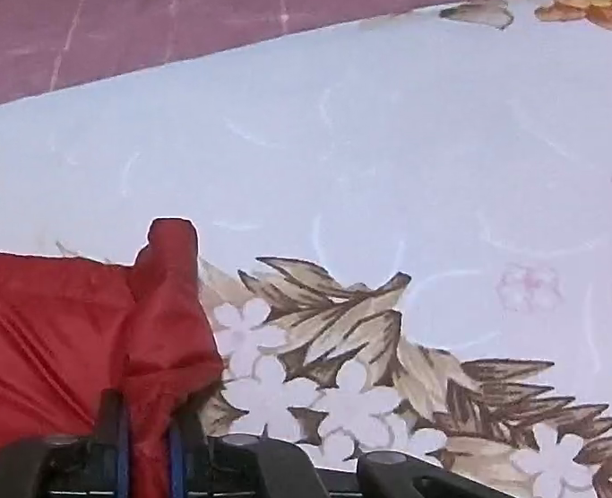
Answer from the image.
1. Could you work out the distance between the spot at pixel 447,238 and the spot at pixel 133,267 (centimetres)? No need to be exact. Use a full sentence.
The distance from the spot at pixel 447,238 to the spot at pixel 133,267 is 9 cm.
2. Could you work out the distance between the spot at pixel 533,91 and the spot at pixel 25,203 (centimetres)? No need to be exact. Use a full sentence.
The distance from the spot at pixel 533,91 to the spot at pixel 25,203 is 19 cm.
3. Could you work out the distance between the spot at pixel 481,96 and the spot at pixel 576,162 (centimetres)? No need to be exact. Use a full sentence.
The distance from the spot at pixel 481,96 to the spot at pixel 576,162 is 5 cm.
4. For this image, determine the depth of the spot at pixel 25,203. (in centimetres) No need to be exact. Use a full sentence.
Looking through the camera, the spot at pixel 25,203 is about 22 cm away.
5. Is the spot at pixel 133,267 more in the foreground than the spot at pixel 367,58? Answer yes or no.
yes
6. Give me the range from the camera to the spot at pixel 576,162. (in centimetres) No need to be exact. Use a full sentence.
Judging by eye, the spot at pixel 576,162 is 21 cm from the camera.
